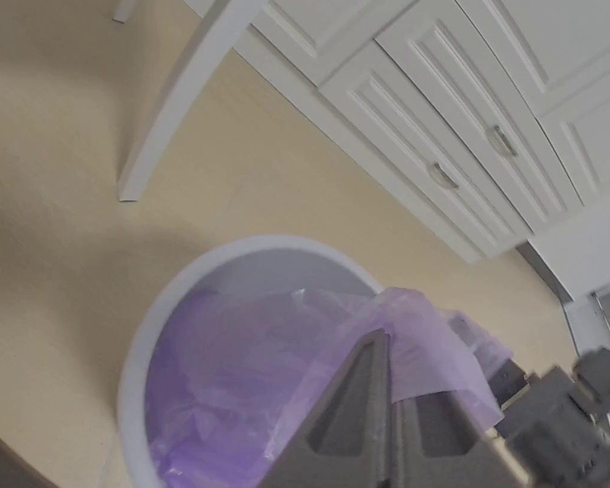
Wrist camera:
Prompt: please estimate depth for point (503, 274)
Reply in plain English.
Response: That's 122.3 cm.

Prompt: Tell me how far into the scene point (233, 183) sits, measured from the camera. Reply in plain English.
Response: The camera is 52.4 cm from point (233, 183).

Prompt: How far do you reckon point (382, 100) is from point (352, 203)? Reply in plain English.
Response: Straight line: 25.5 cm.

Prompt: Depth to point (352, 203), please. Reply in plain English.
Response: Looks like 71.9 cm.

